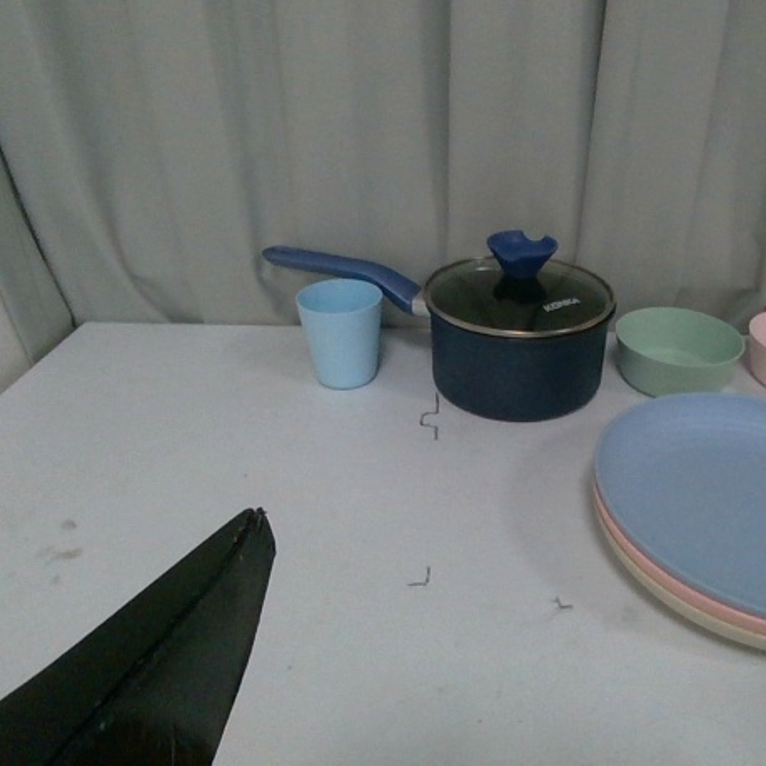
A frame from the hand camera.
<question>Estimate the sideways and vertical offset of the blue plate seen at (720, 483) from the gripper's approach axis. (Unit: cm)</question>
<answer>17.8 cm right and 24.6 cm down.</answer>
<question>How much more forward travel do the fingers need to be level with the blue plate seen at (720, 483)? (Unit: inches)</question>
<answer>12.2 in.</answer>
